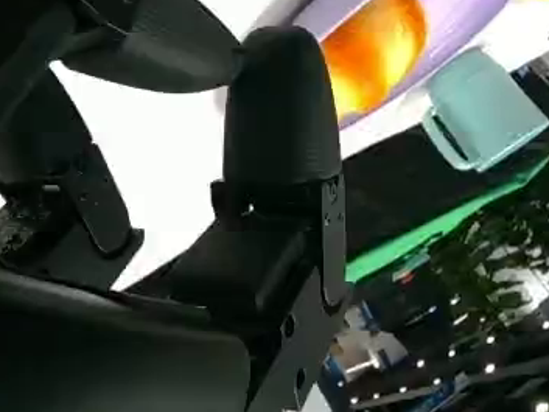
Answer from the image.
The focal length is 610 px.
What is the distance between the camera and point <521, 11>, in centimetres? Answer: 54.8 cm
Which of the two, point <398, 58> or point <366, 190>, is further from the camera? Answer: Point <366, 190>
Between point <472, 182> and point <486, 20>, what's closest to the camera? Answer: Point <486, 20>
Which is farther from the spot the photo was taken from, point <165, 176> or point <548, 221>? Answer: Point <548, 221>
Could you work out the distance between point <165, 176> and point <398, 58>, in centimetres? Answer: 16.8 cm
